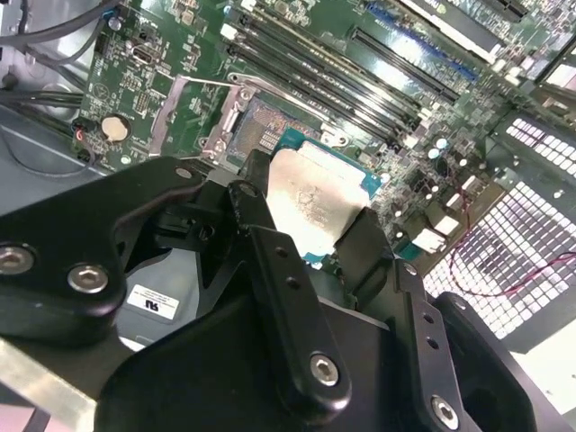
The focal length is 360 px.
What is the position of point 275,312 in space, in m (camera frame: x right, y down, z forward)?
(-0.002, 0.019, 0.069)

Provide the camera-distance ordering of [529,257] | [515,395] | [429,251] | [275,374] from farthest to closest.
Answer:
[429,251] > [529,257] > [515,395] > [275,374]

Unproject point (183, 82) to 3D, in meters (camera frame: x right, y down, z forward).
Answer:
(-0.061, -0.078, 0.209)

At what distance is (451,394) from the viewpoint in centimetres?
7.2

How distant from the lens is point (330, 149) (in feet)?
0.45

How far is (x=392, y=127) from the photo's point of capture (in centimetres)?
27.1

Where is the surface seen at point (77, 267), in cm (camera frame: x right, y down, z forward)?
(-3.6, 0.9, 6.1)

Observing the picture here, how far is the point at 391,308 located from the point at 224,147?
0.21m

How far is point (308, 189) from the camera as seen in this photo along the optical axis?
0.14 meters

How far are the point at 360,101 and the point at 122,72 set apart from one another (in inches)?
6.97

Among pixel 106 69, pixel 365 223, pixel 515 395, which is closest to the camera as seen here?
pixel 515 395

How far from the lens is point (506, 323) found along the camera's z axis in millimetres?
212

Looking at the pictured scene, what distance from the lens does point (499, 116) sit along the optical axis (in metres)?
0.27

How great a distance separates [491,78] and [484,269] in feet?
0.41

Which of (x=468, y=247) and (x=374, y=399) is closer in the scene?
(x=374, y=399)

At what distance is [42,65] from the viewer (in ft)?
0.90

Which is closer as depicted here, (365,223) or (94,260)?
(94,260)

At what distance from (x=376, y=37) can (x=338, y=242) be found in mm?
164

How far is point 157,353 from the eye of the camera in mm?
60

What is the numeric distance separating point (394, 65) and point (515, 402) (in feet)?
0.73

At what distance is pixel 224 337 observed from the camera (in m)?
0.07

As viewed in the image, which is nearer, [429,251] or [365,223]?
[365,223]

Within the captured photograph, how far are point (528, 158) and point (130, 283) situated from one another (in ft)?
0.89
